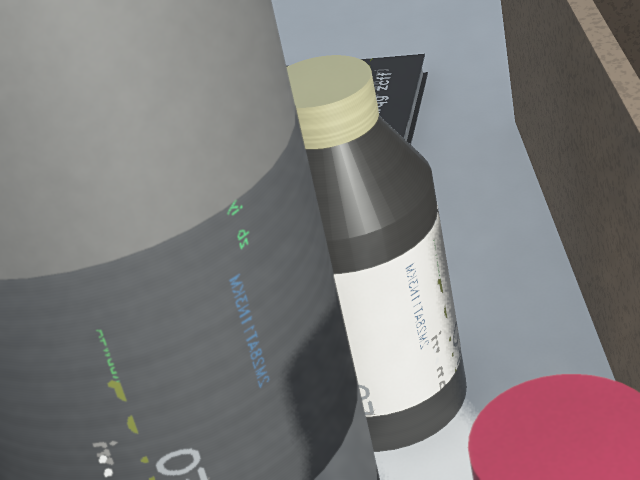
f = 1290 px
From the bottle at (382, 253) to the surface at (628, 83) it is 8 cm.
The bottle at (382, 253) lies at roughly 36 cm from the camera.
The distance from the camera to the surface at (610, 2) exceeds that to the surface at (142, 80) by 30 cm.
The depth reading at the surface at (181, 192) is 23 cm.
